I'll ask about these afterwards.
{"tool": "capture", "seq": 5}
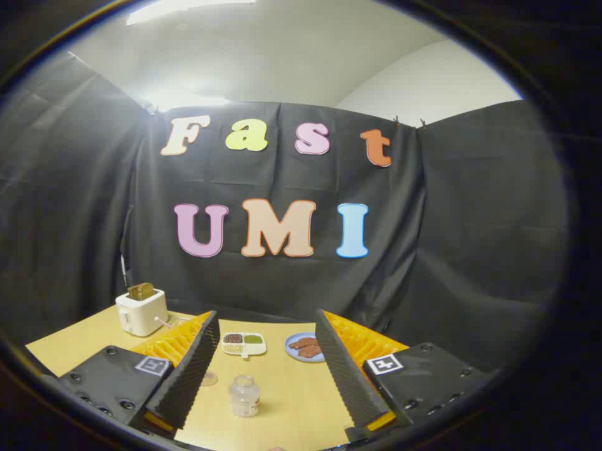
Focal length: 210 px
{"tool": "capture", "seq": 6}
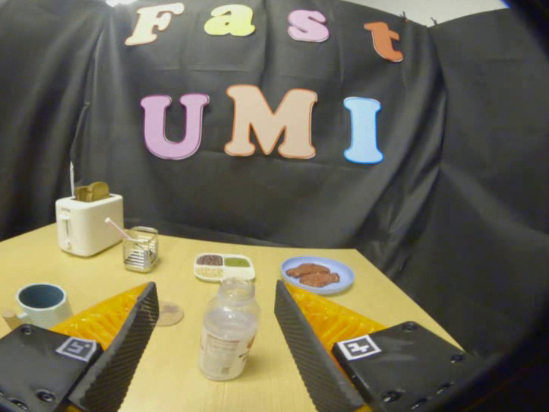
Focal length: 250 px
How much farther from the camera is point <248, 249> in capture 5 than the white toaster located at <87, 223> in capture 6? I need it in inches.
18.4 in
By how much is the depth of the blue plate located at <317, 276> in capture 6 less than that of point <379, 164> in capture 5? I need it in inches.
18.6 in
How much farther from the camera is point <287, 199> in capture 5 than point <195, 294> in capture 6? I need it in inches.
21.0 in
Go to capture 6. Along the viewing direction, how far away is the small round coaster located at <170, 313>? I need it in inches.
Approx. 15.5 in
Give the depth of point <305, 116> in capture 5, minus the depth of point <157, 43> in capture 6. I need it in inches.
10.1 in
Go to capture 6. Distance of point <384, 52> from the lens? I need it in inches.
Approx. 34.4 in
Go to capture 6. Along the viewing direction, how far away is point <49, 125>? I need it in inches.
Approx. 27.8 in
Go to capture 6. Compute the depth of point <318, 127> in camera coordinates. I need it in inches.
Approx. 36.0 in
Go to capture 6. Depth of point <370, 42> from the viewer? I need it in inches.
Approx. 34.1 in
